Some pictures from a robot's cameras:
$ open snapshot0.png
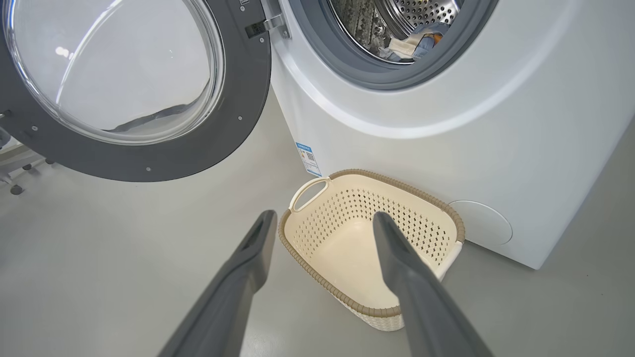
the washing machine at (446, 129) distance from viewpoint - 327 mm.
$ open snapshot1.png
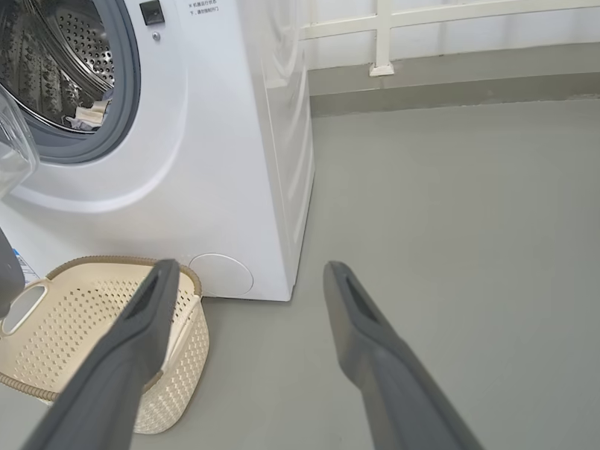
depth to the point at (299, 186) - 630 mm.
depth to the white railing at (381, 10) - 981 mm.
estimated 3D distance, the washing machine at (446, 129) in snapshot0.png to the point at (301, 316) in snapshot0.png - 388 mm.
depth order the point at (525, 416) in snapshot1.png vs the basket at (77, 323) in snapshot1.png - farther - The basket at (77, 323) in snapshot1.png.
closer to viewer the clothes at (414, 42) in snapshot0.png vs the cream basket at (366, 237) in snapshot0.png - The clothes.
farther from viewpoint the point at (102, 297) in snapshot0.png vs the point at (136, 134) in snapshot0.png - The point at (102, 297) in snapshot0.png.
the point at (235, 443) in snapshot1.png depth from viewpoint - 438 mm.
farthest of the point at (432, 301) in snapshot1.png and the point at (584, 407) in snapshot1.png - The point at (432, 301) in snapshot1.png.
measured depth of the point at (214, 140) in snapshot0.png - 481 mm.
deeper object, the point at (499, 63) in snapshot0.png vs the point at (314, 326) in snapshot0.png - The point at (314, 326) in snapshot0.png.
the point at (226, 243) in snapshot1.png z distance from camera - 508 mm.
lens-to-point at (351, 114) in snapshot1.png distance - 1085 mm.
